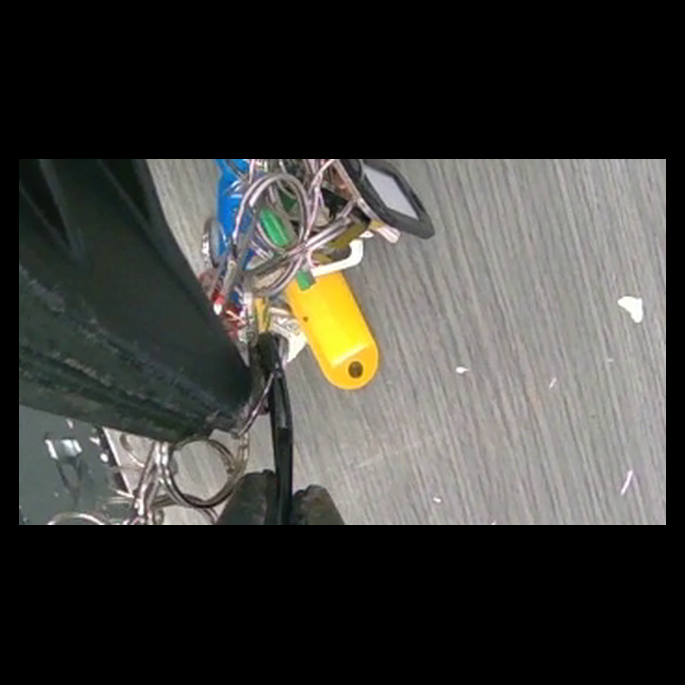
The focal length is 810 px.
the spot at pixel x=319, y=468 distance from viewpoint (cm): 29.1
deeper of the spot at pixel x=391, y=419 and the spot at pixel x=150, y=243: spot at pixel x=391, y=419
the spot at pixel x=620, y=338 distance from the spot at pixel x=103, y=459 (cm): 19.0
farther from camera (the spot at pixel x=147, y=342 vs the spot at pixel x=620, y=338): spot at pixel x=620, y=338
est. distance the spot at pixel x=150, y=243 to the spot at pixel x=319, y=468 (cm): 19.3
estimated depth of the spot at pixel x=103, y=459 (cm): 28.7
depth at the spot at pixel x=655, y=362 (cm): 29.1
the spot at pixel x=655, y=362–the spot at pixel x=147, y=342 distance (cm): 23.5
